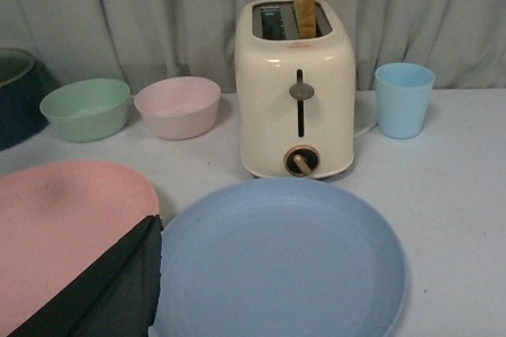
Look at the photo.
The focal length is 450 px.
Measured sideways from the fingers, the position of the blue plate located at (285, 270) is 13 millimetres left.
The remaining forward travel before the fingers are even with the blue plate located at (285, 270) is 209 millimetres.
Judging by the wrist camera, the tool tip reaches alignment with the blue plate located at (285, 270) by moving down.
